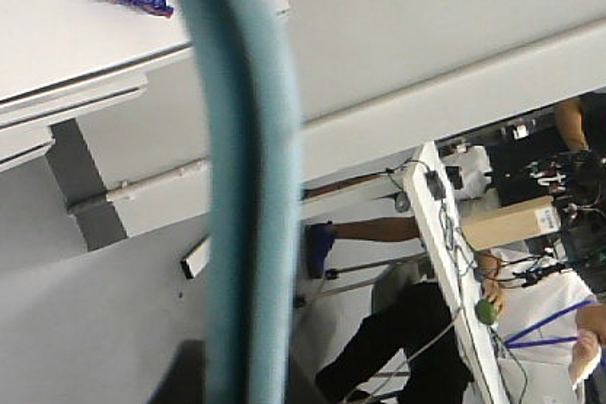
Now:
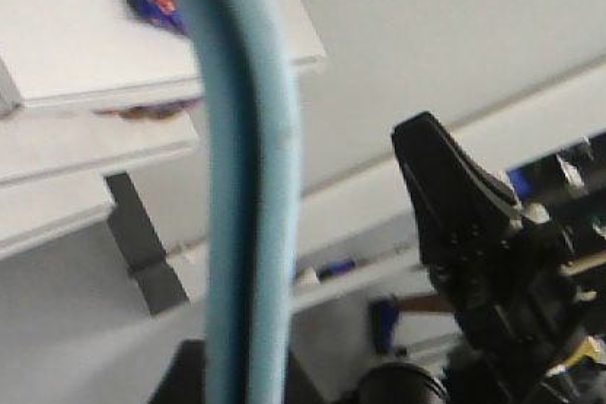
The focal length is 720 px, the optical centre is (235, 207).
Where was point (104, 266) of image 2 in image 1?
[42, 201]
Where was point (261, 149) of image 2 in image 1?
moved
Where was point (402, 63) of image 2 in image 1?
[366, 18]
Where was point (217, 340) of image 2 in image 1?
on the gripper
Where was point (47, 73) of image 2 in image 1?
out of view
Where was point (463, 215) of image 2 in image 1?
moved
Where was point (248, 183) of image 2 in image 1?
moved
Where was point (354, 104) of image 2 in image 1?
[313, 56]
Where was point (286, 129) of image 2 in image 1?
moved
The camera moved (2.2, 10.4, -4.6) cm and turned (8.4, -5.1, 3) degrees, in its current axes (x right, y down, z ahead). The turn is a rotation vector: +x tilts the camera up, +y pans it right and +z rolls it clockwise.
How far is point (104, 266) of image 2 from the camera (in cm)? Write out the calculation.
Match in image 1: (42, 201)
Lens distortion: small
Without the rotation = (42, 201) rotated by (-8.4, 5.1, -3) degrees = (110, 315)
Shift in y = 315 - 266 = 49 px
Pixels from centre = 315 - 207 = 108 px
Depth = (focal length · move down - pixels from centre · move ahead) / shift = (720 · 10.4 - 108 · (-4.6)) / 49 = (7488 - (-496.8)) / 49 = 7984.8 / 49 = 163.0 cm
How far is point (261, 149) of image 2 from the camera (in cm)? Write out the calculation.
Match in image 1: it moved, so can't triangulate
Depth ≈ 7.7 cm
